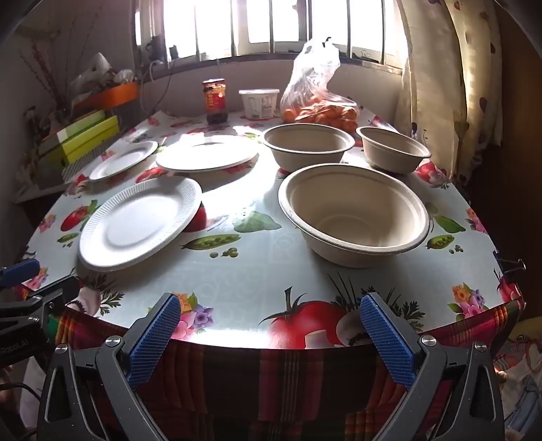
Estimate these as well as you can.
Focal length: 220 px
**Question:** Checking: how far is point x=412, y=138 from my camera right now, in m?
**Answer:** 0.494 m

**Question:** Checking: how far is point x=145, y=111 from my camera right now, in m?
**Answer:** 0.718 m

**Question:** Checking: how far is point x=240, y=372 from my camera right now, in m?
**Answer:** 0.109 m

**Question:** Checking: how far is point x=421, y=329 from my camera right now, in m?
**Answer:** 0.115 m

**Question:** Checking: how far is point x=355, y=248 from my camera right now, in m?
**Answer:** 0.122 m

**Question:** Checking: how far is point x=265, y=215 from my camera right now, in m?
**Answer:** 0.229 m

